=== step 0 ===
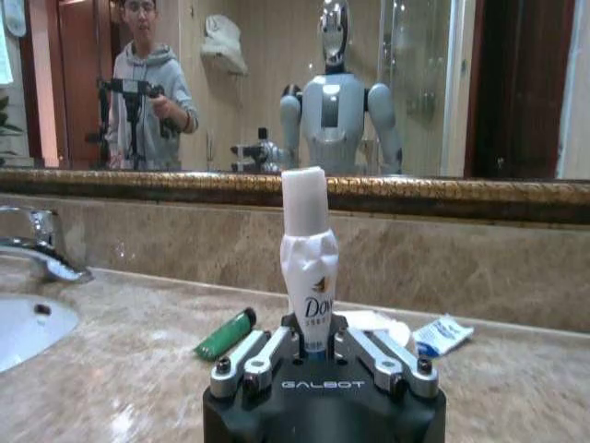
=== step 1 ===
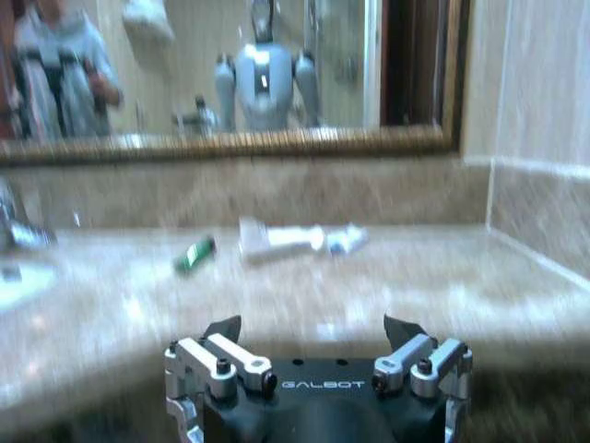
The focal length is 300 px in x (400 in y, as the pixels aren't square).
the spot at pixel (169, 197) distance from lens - 75.0 cm
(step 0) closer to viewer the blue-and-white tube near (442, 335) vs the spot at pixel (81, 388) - the spot at pixel (81, 388)
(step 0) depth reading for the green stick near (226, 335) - 43.3 cm
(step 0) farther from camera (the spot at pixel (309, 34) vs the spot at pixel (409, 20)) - the spot at pixel (309, 34)
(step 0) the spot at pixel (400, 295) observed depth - 52.7 cm
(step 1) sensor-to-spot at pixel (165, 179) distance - 74.1 cm
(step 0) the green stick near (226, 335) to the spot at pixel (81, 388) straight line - 17.6 cm
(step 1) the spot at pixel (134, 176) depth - 74.6 cm
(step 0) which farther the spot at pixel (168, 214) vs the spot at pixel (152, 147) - the spot at pixel (152, 147)
